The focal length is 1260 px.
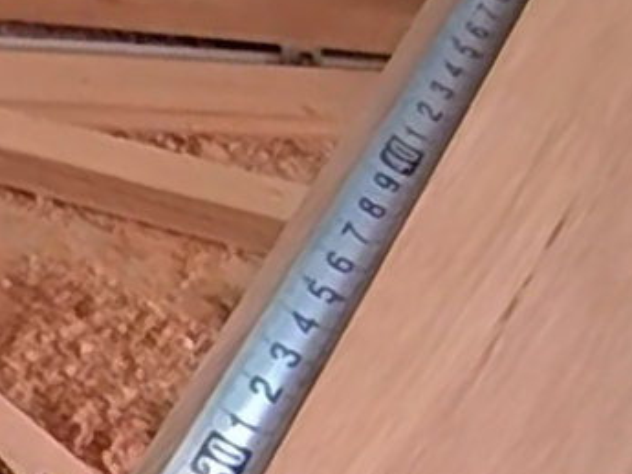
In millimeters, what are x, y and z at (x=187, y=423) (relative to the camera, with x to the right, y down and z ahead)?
(-25, 37, 248)

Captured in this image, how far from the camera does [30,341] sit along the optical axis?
132.7cm

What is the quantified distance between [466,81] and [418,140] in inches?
1.12

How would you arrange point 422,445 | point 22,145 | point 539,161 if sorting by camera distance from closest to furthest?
1. point 422,445
2. point 539,161
3. point 22,145

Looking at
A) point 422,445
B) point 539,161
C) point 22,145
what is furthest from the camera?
point 22,145

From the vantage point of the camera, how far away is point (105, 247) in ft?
4.759

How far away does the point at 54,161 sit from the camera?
4.830ft

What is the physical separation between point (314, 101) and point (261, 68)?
82mm

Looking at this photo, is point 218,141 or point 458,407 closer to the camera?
point 458,407

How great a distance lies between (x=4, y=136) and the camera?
148.8 cm

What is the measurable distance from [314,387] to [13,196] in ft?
4.205

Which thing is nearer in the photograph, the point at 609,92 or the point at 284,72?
the point at 609,92

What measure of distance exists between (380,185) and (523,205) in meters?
0.035

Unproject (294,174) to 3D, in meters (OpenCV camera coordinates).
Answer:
(-0.027, -0.076, 1.538)

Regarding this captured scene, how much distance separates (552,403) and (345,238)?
2.37 inches

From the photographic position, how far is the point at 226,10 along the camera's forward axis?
5.413 ft

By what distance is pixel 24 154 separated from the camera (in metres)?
1.479

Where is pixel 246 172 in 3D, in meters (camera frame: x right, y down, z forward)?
(-0.083, -0.076, 1.496)

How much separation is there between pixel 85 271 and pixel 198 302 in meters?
0.132

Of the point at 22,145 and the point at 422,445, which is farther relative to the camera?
the point at 22,145

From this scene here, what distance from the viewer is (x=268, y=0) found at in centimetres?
166.0

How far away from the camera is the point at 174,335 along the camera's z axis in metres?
1.352

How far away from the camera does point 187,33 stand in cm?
164.2
